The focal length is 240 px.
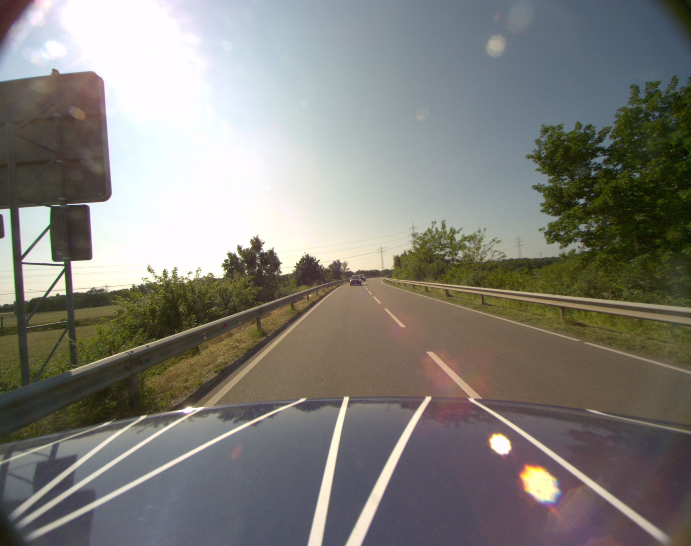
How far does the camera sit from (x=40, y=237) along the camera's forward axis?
3179 millimetres

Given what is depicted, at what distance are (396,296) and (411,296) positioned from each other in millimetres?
1058

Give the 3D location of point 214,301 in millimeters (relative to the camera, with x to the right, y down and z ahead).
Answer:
(-5924, 1170, 10881)

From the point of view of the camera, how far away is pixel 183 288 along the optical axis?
10324 millimetres

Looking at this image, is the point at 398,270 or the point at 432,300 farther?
the point at 398,270

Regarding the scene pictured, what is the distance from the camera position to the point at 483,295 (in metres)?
10.2

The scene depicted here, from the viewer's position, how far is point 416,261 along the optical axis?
94.0 ft

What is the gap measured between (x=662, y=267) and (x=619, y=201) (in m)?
2.17

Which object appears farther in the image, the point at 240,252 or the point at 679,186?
the point at 240,252

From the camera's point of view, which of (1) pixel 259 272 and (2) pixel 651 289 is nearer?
(2) pixel 651 289

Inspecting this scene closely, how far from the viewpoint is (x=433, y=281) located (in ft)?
78.1

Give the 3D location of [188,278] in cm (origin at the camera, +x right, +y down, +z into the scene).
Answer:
(-676, 14, 1039)

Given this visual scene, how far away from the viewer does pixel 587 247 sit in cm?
958

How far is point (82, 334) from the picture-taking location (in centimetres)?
3412

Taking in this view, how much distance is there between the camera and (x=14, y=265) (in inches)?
108

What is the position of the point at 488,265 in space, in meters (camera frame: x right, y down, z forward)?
(11.48, -0.84, 19.67)

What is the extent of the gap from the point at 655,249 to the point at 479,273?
11.4m

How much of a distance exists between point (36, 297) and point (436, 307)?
11.7 m

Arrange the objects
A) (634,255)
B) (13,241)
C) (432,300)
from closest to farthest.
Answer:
(13,241) < (634,255) < (432,300)

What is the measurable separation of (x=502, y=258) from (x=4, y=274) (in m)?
21.5

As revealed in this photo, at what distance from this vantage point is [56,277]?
3.16 m

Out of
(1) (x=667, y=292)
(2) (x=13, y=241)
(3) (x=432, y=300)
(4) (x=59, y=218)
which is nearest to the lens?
(2) (x=13, y=241)

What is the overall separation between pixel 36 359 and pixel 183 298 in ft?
80.0
